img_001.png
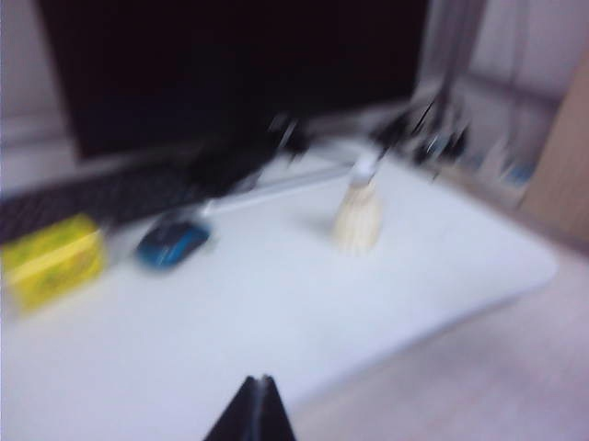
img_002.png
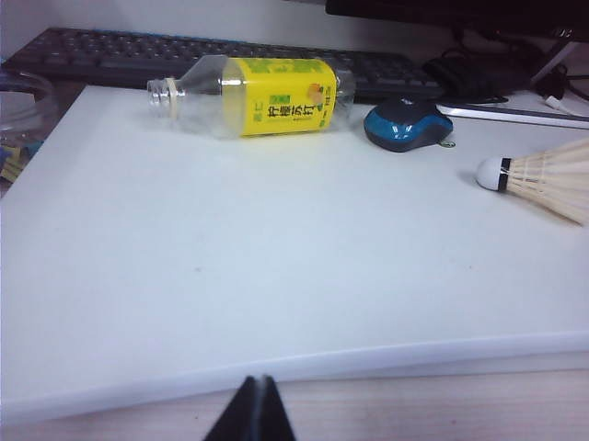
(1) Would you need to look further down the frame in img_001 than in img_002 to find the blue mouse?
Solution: yes
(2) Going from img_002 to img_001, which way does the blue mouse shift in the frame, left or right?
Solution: left
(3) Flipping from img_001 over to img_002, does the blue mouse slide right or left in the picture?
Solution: right
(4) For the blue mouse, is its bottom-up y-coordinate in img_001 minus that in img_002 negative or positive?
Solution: negative
